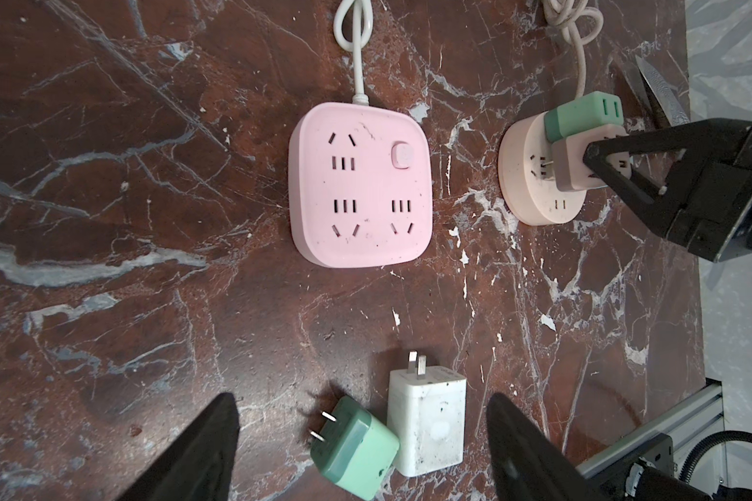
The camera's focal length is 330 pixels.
Input: if the hand moves 200 millimetres straight ahead, does it still fall short of the white adapter @ (427, 391)
Format: JSON
Output: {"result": false}
Input: how far ahead along the gripper direction is the green plug @ (591, 111)
(in mm) Format: JSON
Output: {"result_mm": 212}
Input: Can you see if the green plug @ (591, 111) is left of the fingertips? Format: JSON
Output: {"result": false}
Input: The gripper must shift which way to line up with the white adapter @ (427, 391), left or right? Format: JSON
Output: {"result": "right"}
Input: What vertical jog, in the gripper frame, puts the fingertips in line with the pink square power strip? (in mm) Format: JSON Positive means up.
Output: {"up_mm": 24}
Input: Compute the distance along the gripper's forward axis from the finger tips to the pink square power strip. (in mm) Format: JSON
Output: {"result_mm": 140}
Input: My camera shows the green plug @ (591, 111); should I move up or down in this frame to point straight at it? Format: JSON
Output: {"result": "up"}
